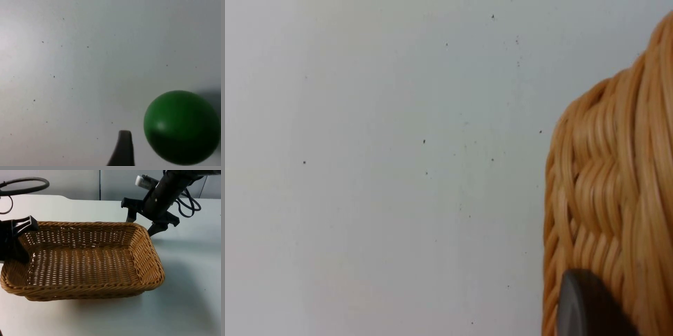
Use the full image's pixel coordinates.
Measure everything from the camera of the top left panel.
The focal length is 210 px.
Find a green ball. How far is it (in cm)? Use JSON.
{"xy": [181, 126], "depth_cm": 11.0}
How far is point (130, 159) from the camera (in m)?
0.088
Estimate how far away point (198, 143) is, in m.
0.109
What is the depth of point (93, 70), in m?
0.172
